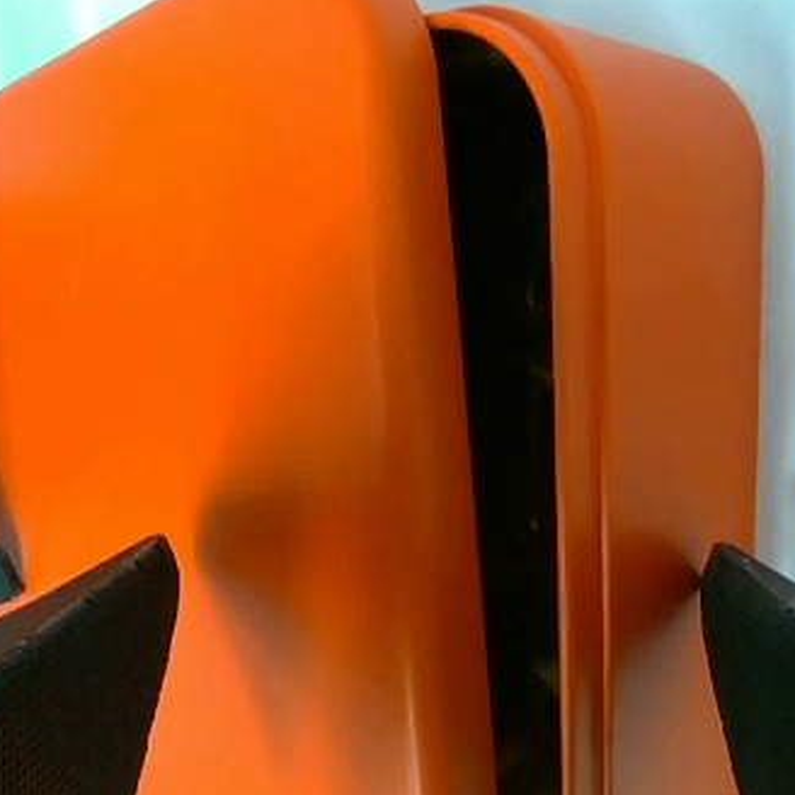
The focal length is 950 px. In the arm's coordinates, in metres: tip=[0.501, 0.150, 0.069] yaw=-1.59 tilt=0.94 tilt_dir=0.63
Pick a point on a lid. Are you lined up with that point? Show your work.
Lid: pixel (158, 311)
Going straight down, the gripper lands at: (434, 569)
Gap right in the picture ≈ -0.039 m
Gap up in the picture ≈ 0.039 m
Picture right, in the arm's axes = (cos(yaw), sin(yaw)) = (cos(-1.59), sin(-1.59)) = (-0.019, -1.000)
Picture up, in the arm's axes = (-sin(yaw), cos(yaw)) = (1.000, -0.019)
Move = gap right × picture right + gap up × picture up = -0.039 × (-0.019, -1.000) + 0.039 × (1.000, -0.019) = (0.040, 0.038) m
New position = tip + move = (0.501, 0.150) + (0.040, 0.038) = (0.541, 0.188) m
Length of the move = √(0.040² + 0.038²) = 0.055 m
Lined up (within 0.02 m)? 0.055 ≥ 0.02, so no
